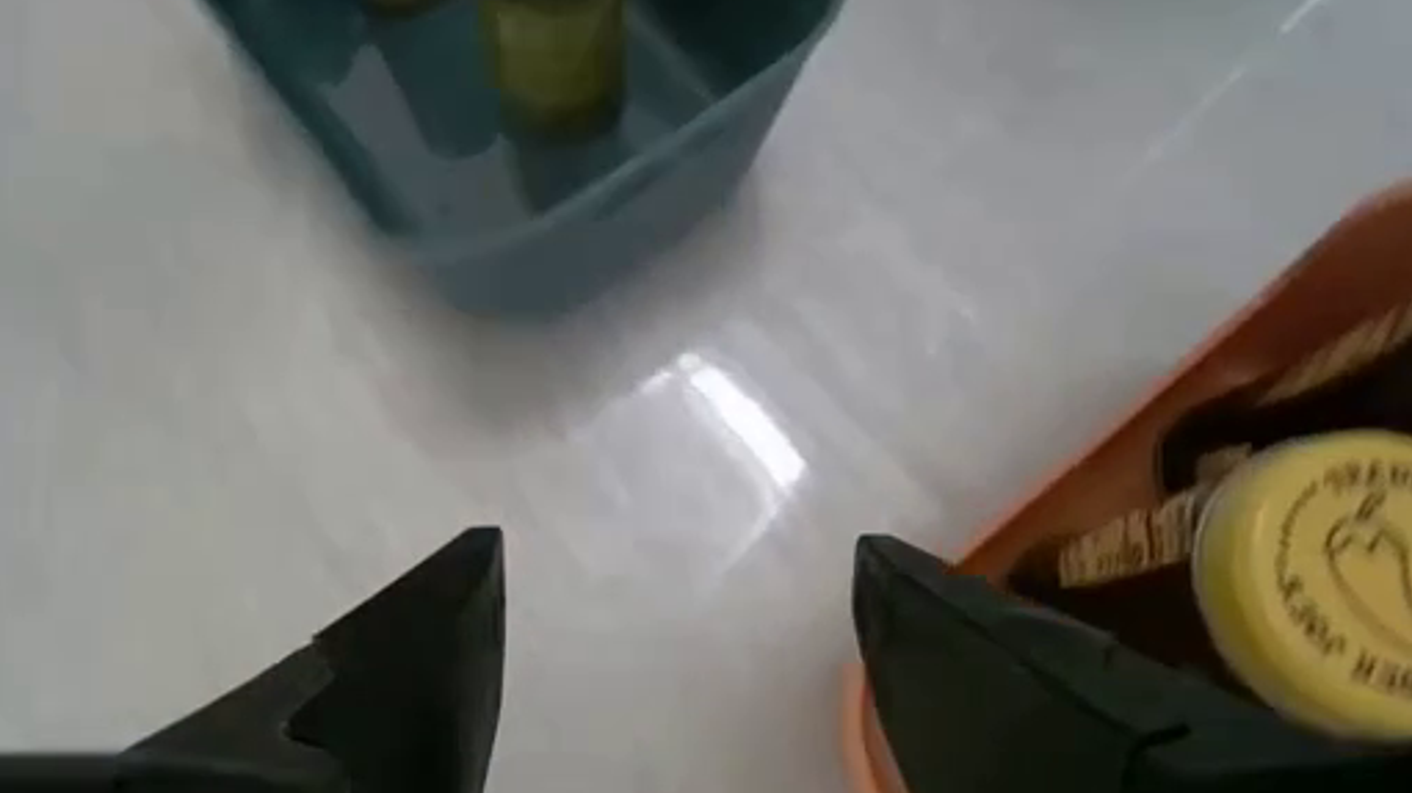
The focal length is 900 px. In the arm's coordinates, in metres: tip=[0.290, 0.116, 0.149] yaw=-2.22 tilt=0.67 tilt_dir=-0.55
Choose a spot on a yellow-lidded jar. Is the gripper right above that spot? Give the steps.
Yellow-lidded jar: at (1336, 529)
Spot straight below the gripper: (678, 640)
Offset right in the image ≈ 0.109 m
Offset up in the image ≈ 0.011 m
Image right, in the arm's axes = (cos(yaw), sin(yaw)) = (cos(-2.22), sin(-2.22)) = (-0.605, -0.797)
Image up, in the arm's axes = (-sin(yaw), cos(yaw)) = (0.797, -0.605)
Move = offset right * image right + offset up * image up = 0.109 * (-0.605, -0.797) + 0.011 * (0.797, -0.605) = (-0.057, -0.094) m
Target = tip + move = (0.290, 0.116) + (-0.057, -0.094) = (0.233, 0.022) m
Length of the move = sqrt((-0.057)^2 + (-0.094)^2) = 0.110 m
Lined up (within 0.02 m)? 0.110 >= 0.02, so no
